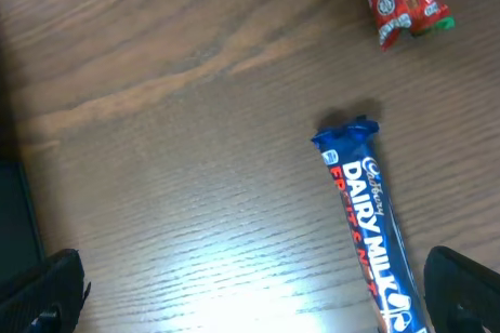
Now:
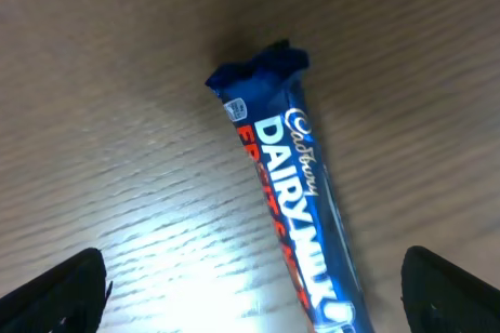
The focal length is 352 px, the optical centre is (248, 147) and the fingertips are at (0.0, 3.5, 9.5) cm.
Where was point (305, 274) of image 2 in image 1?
[374, 269]
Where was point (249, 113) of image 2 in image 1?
[339, 159]
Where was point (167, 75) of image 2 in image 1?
[284, 132]
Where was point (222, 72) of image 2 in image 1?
[322, 133]
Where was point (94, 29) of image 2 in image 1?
[240, 103]
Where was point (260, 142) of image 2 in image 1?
[345, 178]
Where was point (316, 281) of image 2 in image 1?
[382, 276]
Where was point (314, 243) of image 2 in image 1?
[381, 248]
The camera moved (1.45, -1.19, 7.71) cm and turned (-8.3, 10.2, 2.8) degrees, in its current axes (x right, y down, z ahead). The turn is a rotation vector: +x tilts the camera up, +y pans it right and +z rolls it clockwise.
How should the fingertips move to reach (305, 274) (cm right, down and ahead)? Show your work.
Match in image 1: (374, 269)
Lens distortion: small
Corrected for the turn = (374, 269) rotated by (8.3, -10.2, -2.8) degrees = (308, 206)
Disparity in y = 206 − 274 = -68 px
Pixels from centre = 206 − 147 = 59 px
Depth = (focal length × move down − pixels from centre × move ahead) ÷ disparity = (352 × (-1.19) − 59 × 7.71) ÷ (-68) = (-418.88 − 454.89) ÷ (-68) = -873.77 ÷ (-68) = 12.8 cm
Right of the camera = (x − centre x) × depth ÷ focal length = (305 − 248) × 12.8 ÷ 352 = 2.1 cm
Down from the camera = (y − centre y) × depth ÷ focal length = (274 − 147) × 12.8 ÷ 352 = 4.6 cm
Offset = (right, down, depth) − fingertips = (2.1, 4.6, 12.8) − (0.0, 3.5, 9.5) = (2.1, 1.1, 3.3) cm
Is that point where the fingertips would close? no
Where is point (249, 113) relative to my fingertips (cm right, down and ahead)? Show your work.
Match in image 1: (339, 159)
Lens distortion: small
Corrected for the turn = (339, 159) rotated by (8.3, -10.2, -2.8) degrees = (274, 105)
Disparity in x = 274 − 249 = 25 px
Pixels from centre = 274 − 248 = 26 px
Depth = (focal length × move right − pixels from centre × move ahead) ÷ disparity = (352 × 1.45 − 26 × 7.71) ÷ 25 = (510.4 − 200.46) ÷ 25 = 309.94 ÷ 25 = 12.4 cm
Right of the camera = (x − centre x) × depth ÷ focal length = (249 − 248) × 12.4 ÷ 352 = 0.0 cm
Down from the camera = (y − centre y) × depth ÷ focal length = (113 − 147) × 12.4 ÷ 352 = -1.2 cm
Offset = (right, down, depth) − fingertips = (0.0, -1.2, 12.4) − (0.0, 3.5, 9.5) = (0.0, -4.7, 2.9) cm
Is that point where the fingertips would close? no
